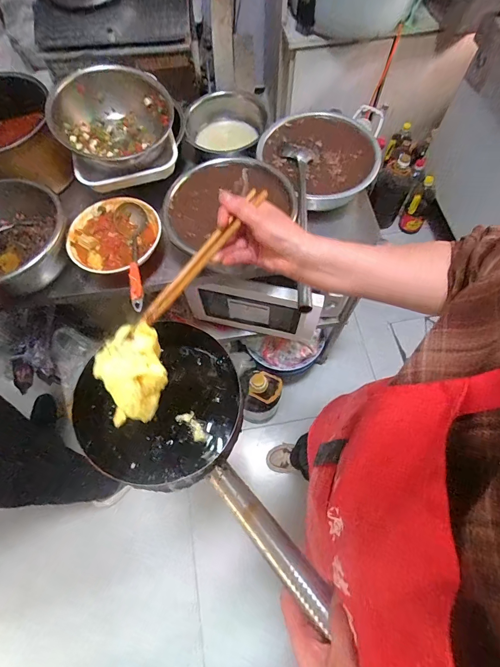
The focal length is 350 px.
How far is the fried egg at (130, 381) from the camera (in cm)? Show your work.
Opposite edges: (140, 321), (140, 421)
True size ≈ 10.1 cm
Size in the image = 421 − 321 = 100 px
Depth = focal length × true size ÷ size in the image = 350 × 10.1 ÷ 100 = 35.4 cm
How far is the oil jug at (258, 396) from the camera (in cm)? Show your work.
Opposite edges: (259, 370), (259, 424)
True size ≈ 19.3 cm
Size in the image = 424 − 370 = 54 px
Depth = focal length × true size ÷ size in the image = 350 × 19.3 ÷ 54 = 125.1 cm
